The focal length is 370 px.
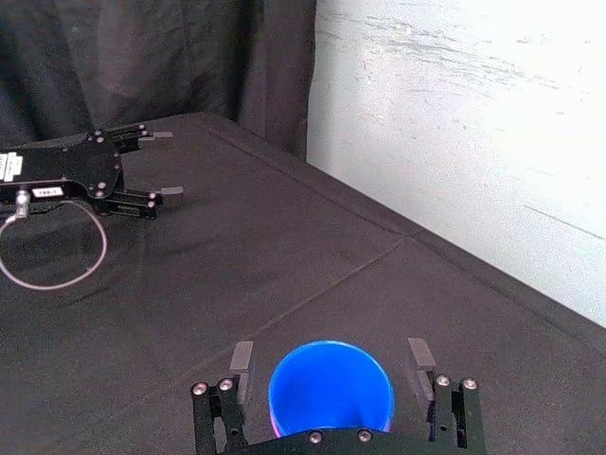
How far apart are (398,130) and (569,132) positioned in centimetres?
32.0

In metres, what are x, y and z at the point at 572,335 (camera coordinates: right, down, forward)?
(0.249, 0.095, 0.346)

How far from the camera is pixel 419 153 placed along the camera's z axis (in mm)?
760

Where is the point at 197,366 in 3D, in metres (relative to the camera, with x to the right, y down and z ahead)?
(-0.091, 0.110, 0.308)

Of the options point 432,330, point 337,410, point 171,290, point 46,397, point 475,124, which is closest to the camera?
point 337,410

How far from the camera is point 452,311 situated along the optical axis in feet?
1.200

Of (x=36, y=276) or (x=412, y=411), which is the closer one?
(x=412, y=411)

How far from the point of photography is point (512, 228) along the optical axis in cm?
65.8

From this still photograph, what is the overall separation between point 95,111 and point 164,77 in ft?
0.481

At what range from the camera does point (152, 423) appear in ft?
0.881

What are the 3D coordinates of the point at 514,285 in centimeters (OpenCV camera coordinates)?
(22.3, 5.6, 39.7)

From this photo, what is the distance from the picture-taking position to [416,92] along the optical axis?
0.719 metres

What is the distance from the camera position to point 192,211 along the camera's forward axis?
0.495 m

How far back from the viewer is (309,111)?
99.1 centimetres

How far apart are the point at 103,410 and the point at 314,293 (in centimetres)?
20.4

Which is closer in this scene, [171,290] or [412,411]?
[412,411]

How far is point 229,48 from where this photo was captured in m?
0.755

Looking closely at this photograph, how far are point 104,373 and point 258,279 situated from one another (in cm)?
16.2

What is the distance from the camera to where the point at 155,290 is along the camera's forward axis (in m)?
0.377

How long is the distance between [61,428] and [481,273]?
408 mm

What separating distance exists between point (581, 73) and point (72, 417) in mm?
692

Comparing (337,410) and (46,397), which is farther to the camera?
(46,397)

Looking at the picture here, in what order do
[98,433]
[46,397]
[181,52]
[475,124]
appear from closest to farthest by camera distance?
1. [98,433]
2. [46,397]
3. [475,124]
4. [181,52]
